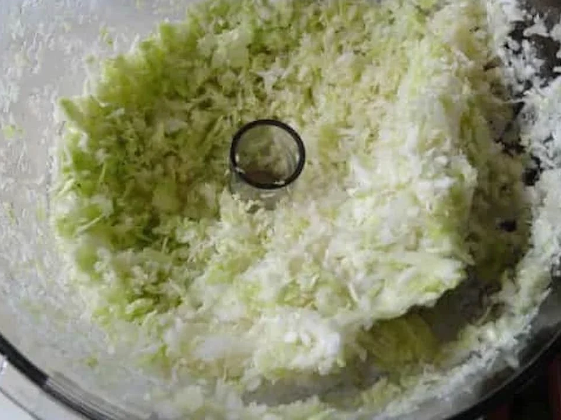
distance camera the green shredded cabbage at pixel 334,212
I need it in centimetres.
approximately 40.9 centimetres
